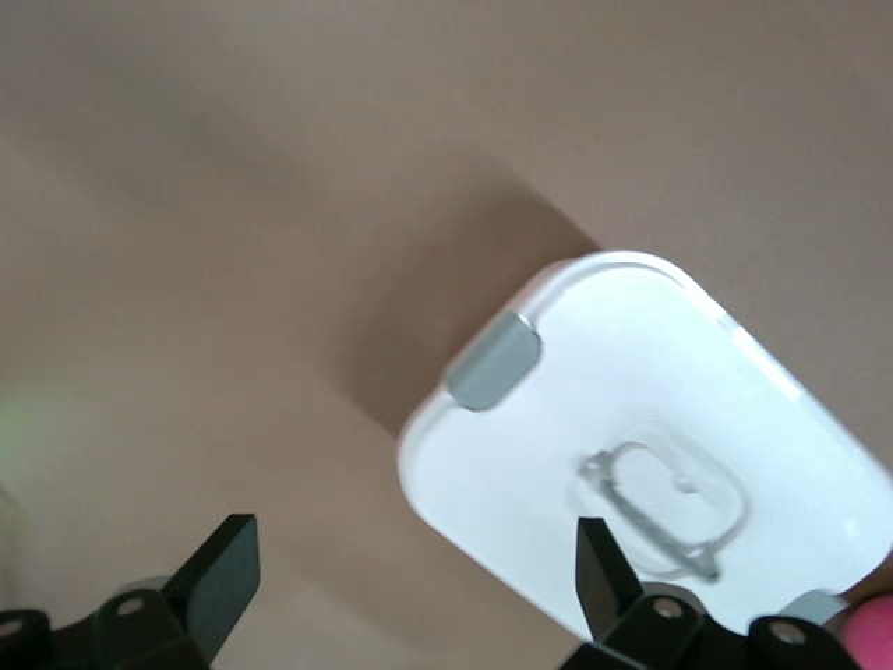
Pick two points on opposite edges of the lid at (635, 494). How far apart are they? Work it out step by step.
Real span ~ 24.1 cm
Opposite edges: (533, 602), (768, 355)
Span in pixels = sqrt((768 - 533)**2 + (602 - 355)**2) = 341 px
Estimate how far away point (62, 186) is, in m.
0.457
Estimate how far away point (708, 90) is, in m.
0.427
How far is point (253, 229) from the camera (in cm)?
46.7
